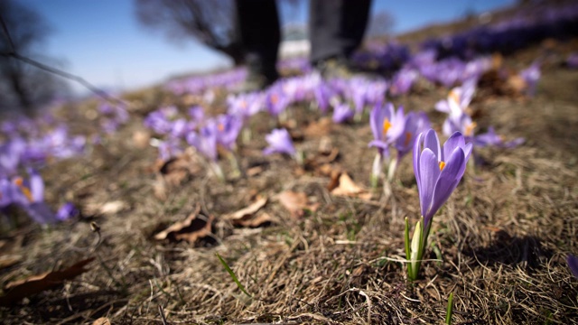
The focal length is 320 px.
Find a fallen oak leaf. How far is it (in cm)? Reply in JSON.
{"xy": [188, 228], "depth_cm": 25.4}
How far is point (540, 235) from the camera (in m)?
0.192
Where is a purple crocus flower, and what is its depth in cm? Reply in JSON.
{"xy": [438, 169], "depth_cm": 16.0}
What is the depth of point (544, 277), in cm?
16.9
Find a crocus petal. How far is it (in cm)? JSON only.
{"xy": [447, 181], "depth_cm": 16.2}
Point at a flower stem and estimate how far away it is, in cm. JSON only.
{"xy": [376, 171], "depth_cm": 25.5}
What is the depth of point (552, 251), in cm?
18.2
